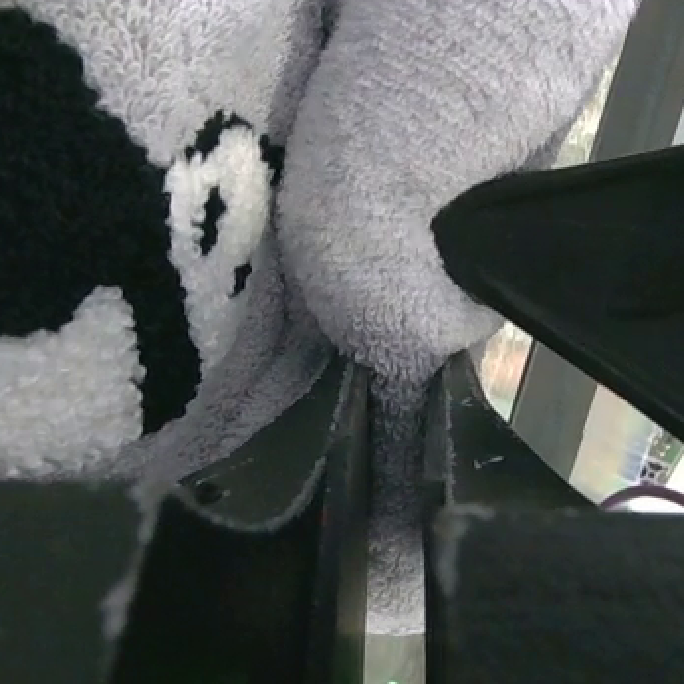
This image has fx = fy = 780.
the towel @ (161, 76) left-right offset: Left 1 inch
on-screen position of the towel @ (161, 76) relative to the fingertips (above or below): Above
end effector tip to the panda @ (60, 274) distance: 3 inches
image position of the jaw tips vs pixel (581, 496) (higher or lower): Higher
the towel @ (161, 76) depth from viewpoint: 4 inches
